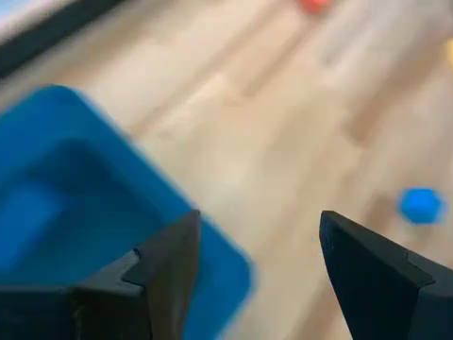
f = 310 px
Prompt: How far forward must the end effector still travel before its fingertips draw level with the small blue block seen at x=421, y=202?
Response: About 217 mm along the axis.

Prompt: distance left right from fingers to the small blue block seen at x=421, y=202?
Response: Should be 198 mm right.

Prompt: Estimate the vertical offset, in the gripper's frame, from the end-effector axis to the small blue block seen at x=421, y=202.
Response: It's 94 mm down.

